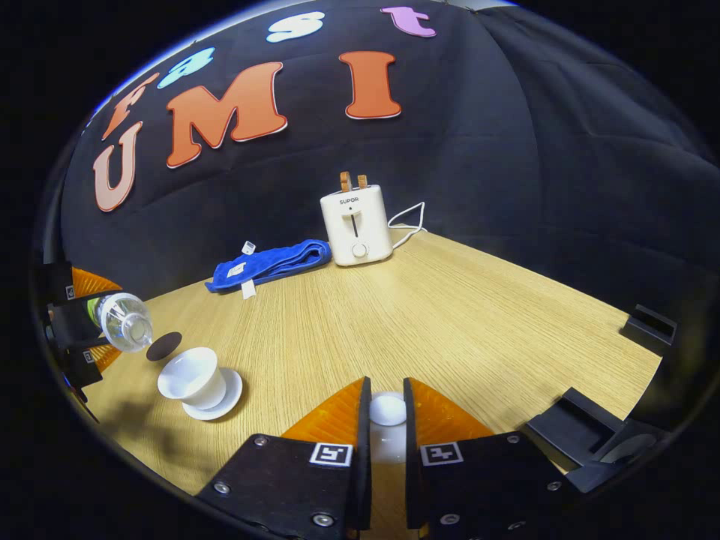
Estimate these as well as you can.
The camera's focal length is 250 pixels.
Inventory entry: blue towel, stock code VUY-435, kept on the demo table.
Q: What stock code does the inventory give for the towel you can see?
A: The inventory gives the towel's stock code as VUY-435.
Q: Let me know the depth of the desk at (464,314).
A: 11 inches
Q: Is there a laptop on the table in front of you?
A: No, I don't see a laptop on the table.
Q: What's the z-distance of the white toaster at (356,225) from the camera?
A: 19 inches
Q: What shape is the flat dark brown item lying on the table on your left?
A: Round, like a disc.
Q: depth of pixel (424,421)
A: 3 inches
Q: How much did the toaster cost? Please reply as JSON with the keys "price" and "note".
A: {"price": null, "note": "I can't tell what the toaster cost from a photo."}
